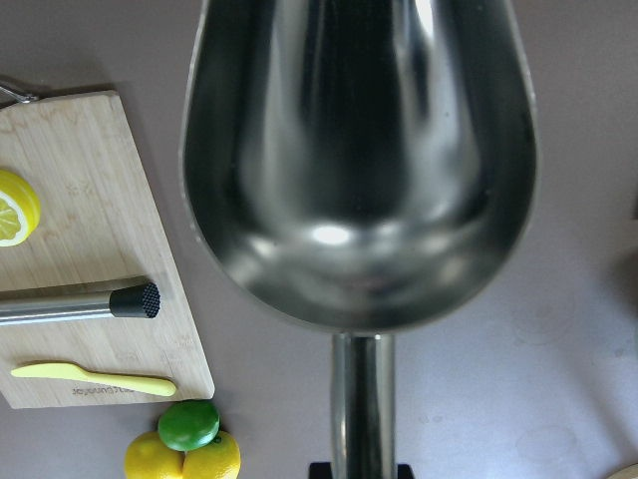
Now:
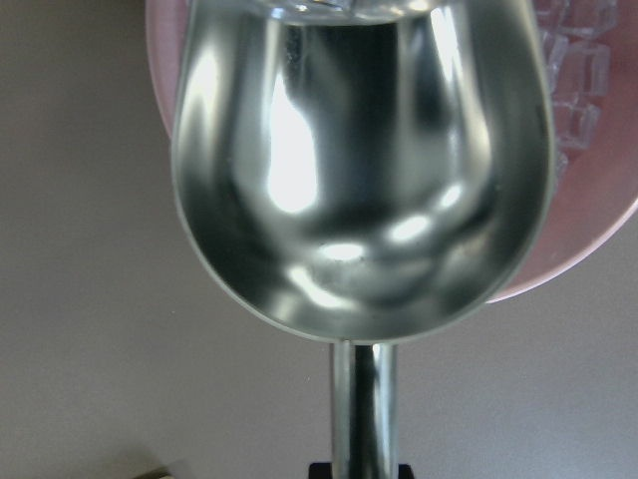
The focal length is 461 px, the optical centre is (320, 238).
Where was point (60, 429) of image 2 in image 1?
[29, 20]
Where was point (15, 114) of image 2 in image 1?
out of view
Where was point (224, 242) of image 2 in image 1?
moved
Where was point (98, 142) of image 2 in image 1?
out of view
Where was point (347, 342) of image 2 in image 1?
moved
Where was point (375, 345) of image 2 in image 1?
moved
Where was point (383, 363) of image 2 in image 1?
on the gripper
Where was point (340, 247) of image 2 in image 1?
moved
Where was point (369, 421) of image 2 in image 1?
on the gripper
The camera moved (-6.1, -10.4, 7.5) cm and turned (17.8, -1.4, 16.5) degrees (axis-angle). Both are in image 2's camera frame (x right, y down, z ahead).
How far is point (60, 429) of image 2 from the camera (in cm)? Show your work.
Same point in image 1: (29, 20)
Lens distortion: small
With the camera's turn undone = (29, 20) rotated by (-17.8, 1.4, -16.5) degrees = (36, 257)
Parallax in y = 257 - 429 = -172 px
Pixels from centre = 257 - 238 = 19 px
Depth = (focal length * move down - pixels from centre * move ahead) / parallax = (461 * (-10.4) - 19 * 7.5) / (-172) = (-4794.4 - 142.5) / (-172) = -4936.9 / (-172) = 28.7 cm
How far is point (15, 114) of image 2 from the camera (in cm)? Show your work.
Same point in image 1: out of view, so can't triangulate
Depth by eye ≈ 24.8 cm
